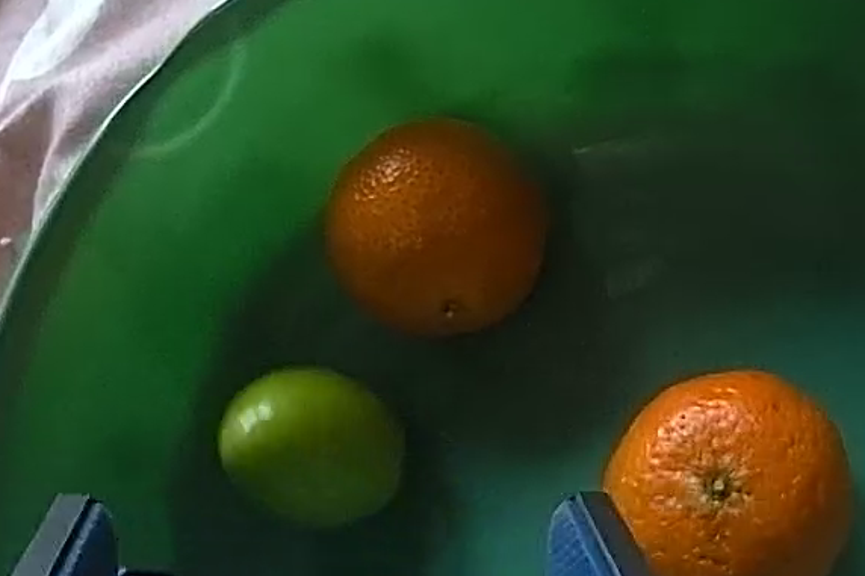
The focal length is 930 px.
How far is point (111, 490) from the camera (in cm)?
19.1
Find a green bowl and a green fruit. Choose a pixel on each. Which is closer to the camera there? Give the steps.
Green bowl: at (835, 139), depth ≈ 16.2 cm
Green fruit: at (306, 439), depth ≈ 18.3 cm
Comparison: 16.2 < 18.3
Answer: green bowl
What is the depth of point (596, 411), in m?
0.18
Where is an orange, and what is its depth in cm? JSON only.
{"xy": [725, 480], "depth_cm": 13.2}
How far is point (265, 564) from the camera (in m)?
0.20
